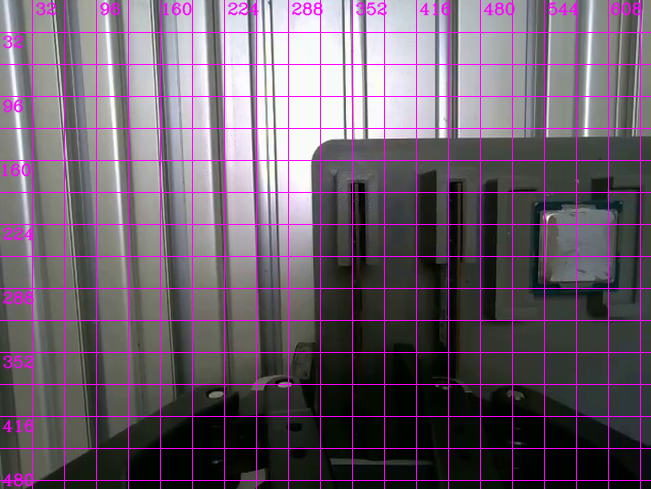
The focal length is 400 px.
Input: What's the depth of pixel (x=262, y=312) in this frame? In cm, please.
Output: 17.6 cm.
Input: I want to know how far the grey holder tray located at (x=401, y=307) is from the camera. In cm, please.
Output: 16.8 cm.
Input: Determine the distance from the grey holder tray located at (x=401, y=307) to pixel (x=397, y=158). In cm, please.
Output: 6.1 cm.
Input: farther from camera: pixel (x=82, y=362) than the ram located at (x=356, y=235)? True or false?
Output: True.
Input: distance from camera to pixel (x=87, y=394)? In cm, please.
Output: 17.8 cm.
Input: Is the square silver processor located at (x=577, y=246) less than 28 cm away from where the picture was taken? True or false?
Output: True.
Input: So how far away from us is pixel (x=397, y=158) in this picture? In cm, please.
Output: 16.3 cm.
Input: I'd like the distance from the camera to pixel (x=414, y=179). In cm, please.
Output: 16.3 cm.
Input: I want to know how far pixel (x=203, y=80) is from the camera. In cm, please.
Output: 16.6 cm.
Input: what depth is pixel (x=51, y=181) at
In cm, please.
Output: 16.8 cm.
